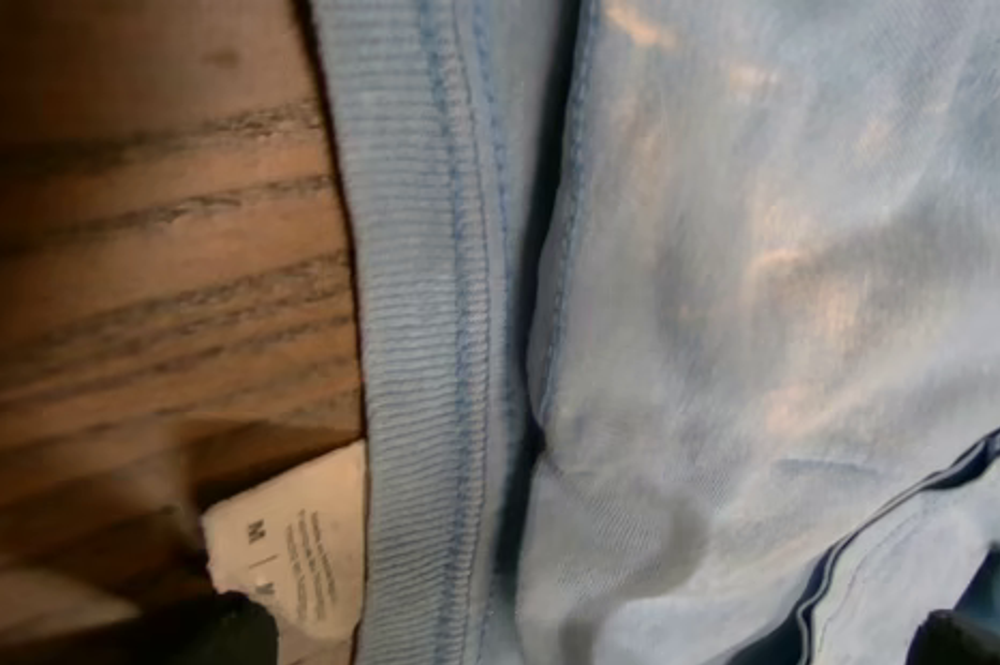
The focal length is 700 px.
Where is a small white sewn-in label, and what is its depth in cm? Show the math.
Position in the image: (284, 533)
Opposite edges: (207, 539), (363, 539)
Apparent size = 363 - 207 = 156 px
Actual size ≈ 2.1 cm
Distance from the camera = focal length × actual size / apparent size = 700 × 2.1 / 156 = 9.4 cm
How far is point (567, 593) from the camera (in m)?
0.12
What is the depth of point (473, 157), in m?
0.09
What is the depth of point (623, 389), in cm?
10.7
